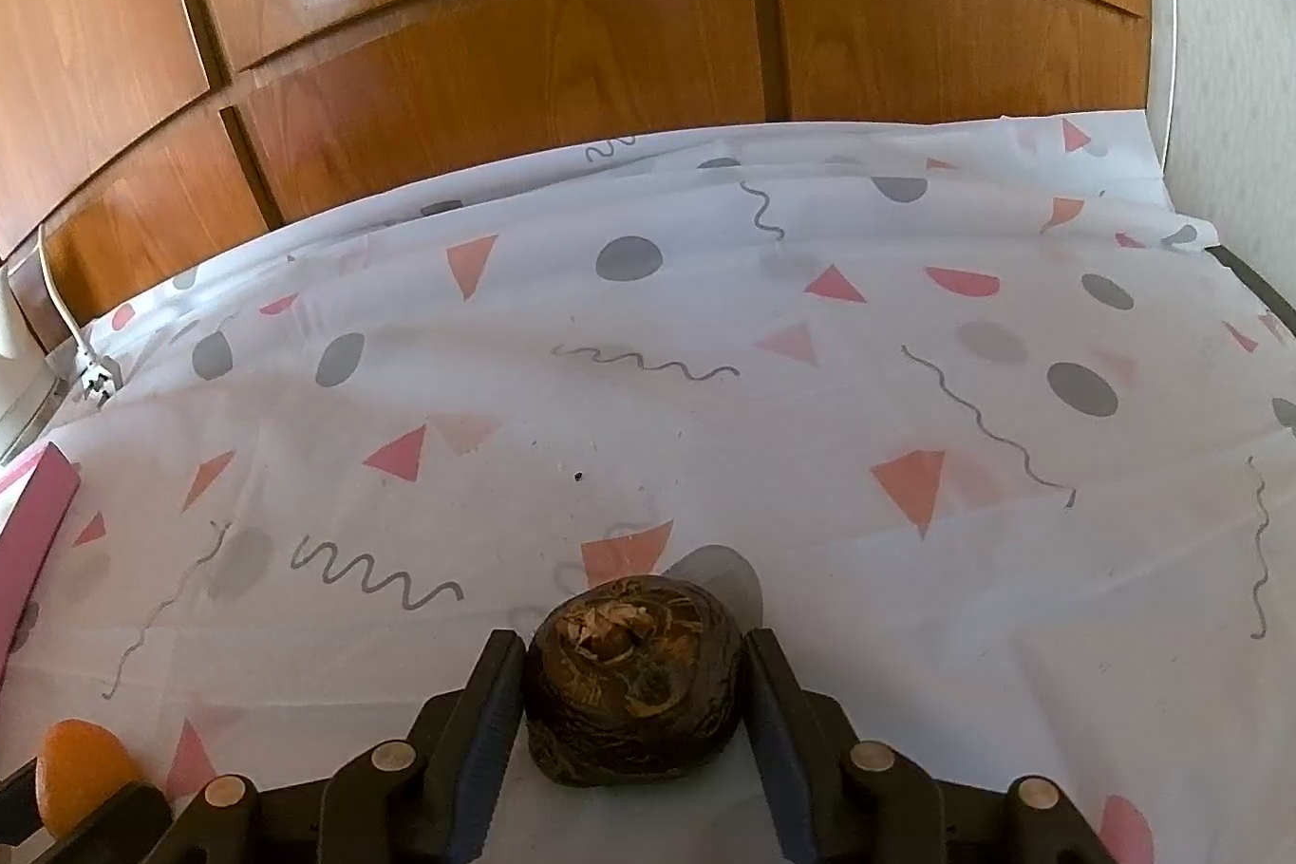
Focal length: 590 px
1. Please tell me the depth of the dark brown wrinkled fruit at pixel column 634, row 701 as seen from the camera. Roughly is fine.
Approximately 10 cm.
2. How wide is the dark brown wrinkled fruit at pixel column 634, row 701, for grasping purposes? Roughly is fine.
Approximately 4 cm.
